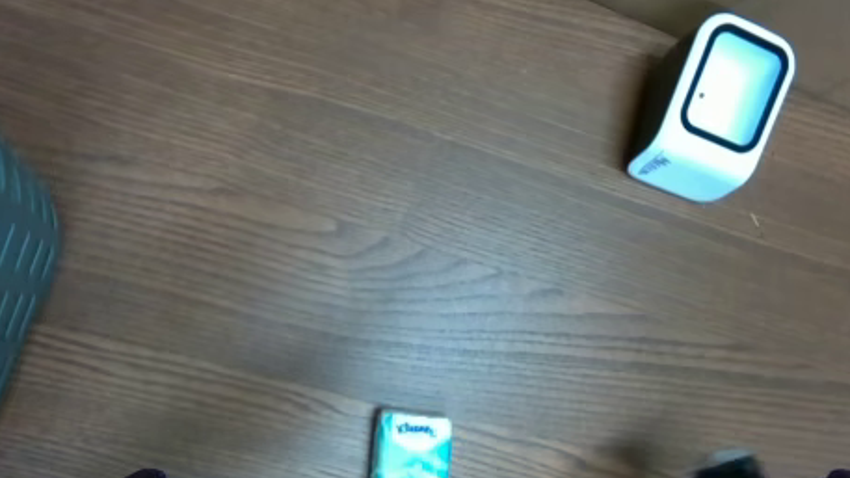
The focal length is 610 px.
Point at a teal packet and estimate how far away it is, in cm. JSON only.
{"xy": [411, 458], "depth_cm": 41.9}
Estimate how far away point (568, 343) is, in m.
0.488
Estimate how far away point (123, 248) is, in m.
0.410
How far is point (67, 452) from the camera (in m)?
0.390
